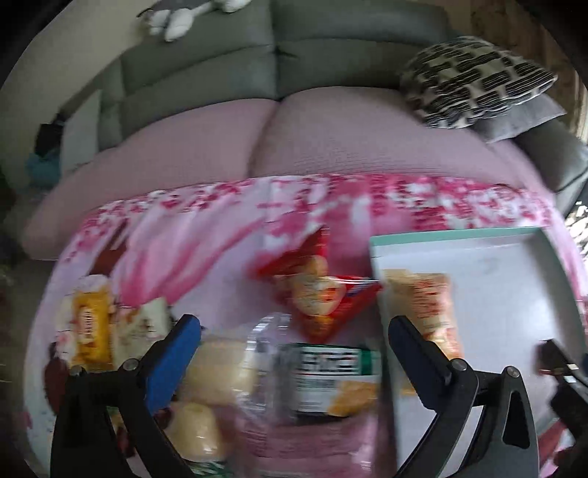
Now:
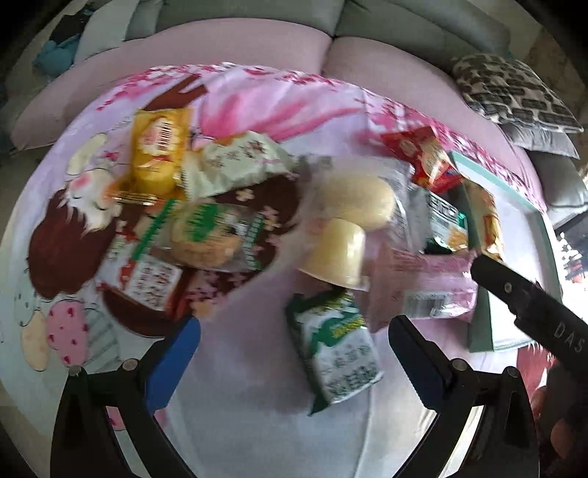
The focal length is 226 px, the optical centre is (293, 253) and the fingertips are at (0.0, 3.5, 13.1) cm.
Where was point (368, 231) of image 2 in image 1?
[221, 408]
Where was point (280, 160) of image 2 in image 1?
[163, 336]
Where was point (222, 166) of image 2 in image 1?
[129, 344]
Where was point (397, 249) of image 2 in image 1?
[250, 429]
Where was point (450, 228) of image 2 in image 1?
[338, 387]
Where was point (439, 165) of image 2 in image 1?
[324, 297]
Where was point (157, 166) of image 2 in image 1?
[88, 351]
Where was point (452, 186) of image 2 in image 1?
[367, 304]
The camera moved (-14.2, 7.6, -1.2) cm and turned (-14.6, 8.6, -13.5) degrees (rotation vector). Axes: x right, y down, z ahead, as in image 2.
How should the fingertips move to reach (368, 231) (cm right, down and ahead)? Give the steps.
In image 1: (221, 408)
Lens distortion: too large to triangulate
Depth by eye ≈ 15.3 cm
Right of the camera ≈ 5.3 cm
Down from the camera ≈ -1.6 cm
From the fingertips = (right, down, depth) - fingertips = (5.3, -1.6, 15.3) - (0.0, 3.5, 13.1) = (5.3, -5.1, 2.2) cm
Between the fingers? no
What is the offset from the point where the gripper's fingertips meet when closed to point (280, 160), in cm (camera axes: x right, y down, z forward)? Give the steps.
In image 1: (163, 336)
Lens distortion: too large to triangulate
Depth by eye ≈ 17.3 cm
Right of the camera ≈ -1.0 cm
Down from the camera ≈ -7.5 cm
From the fingertips = (right, down, depth) - fingertips = (-1.0, -7.5, 17.3) - (0.0, 3.5, 13.1) = (-1.0, -11.0, 4.2) cm
Between the fingers? no
